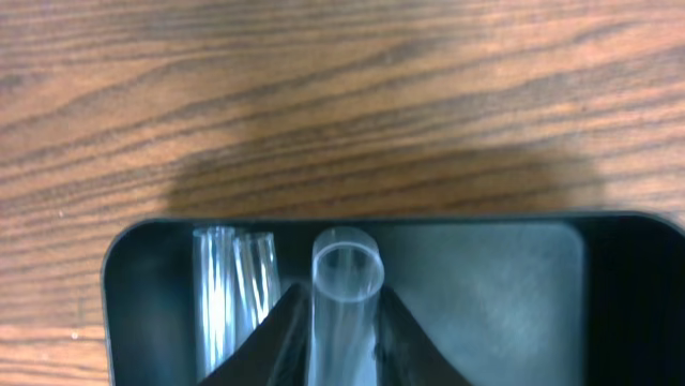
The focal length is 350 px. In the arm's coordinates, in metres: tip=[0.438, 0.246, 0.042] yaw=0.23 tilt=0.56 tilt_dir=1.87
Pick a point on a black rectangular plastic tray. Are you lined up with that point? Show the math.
Black rectangular plastic tray: at (543, 295)
Going straight down, the gripper lands at: (359, 257)
Offset right in the image ≈ 0.077 m
Offset up in the image ≈ -0.015 m
Image right, in the arm's axes = (cos(yaw), sin(yaw)) = (cos(0.23), sin(0.23)) = (0.974, 0.228)
Image up, in the arm's axes = (-sin(yaw), cos(yaw)) = (-0.228, 0.974)
Move = offset right × image right + offset up × image up = 0.077 × (0.974, 0.228) + (-0.015) × (-0.228, 0.974) = (0.078, 0.003) m
Goal = tip + move = (0.438, 0.246) + (0.078, 0.003) = (0.516, 0.249) m
Distance to move = √(0.078² + 0.003²) = 0.078 m
Lined up (within 0.02 m)? 0.078 ≥ 0.02, so no
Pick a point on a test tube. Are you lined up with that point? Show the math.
Test tube: at (212, 237)
Going straight down, the gripper lands at: (359, 257)
Offset right in the image ≈ -0.057 m
Offset up in the image ≈ 0.011 m
Image right, in the arm's axes = (cos(yaw), sin(yaw)) = (cos(0.23), sin(0.23)) = (0.974, 0.228)
Image up, in the arm's axes = (-sin(yaw), cos(yaw)) = (-0.228, 0.974)
Move = offset right × image right + offset up × image up = -0.057 × (0.974, 0.228) + 0.011 × (-0.228, 0.974) = (-0.058, -0.002) m
Goal = tip + move = (0.438, 0.246) + (-0.058, -0.002) = (0.380, 0.244) m
Distance to move = √((-0.058)² + (-0.002)²) = 0.058 m
Lined up (within 0.02 m)? 0.058 ≥ 0.02, so no
